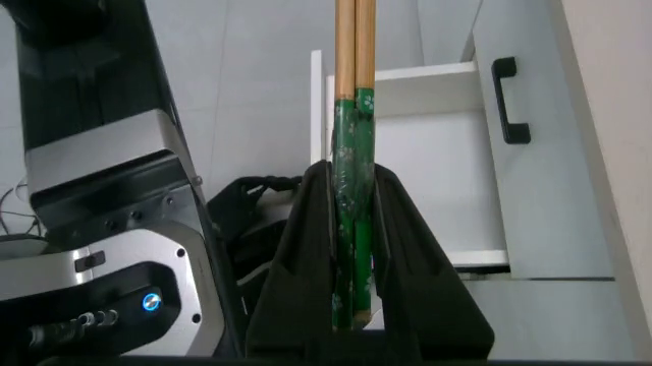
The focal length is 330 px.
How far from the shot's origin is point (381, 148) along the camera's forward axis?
64.7 cm

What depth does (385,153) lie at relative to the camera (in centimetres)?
64.6
